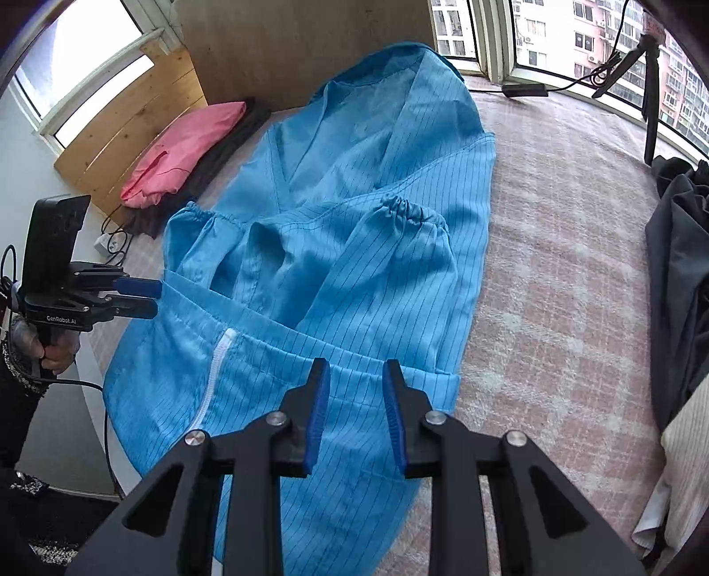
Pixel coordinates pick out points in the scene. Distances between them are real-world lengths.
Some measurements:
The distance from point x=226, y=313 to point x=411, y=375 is twelve centimetres.
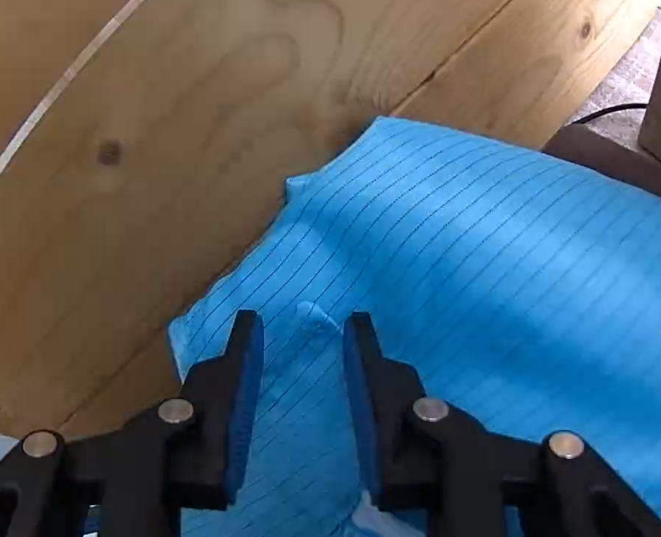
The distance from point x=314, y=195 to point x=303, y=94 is three centimetres.
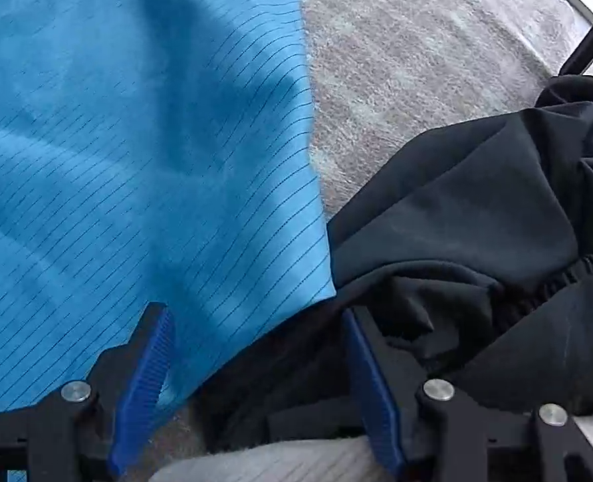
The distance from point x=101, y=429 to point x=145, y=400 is two centimetres.
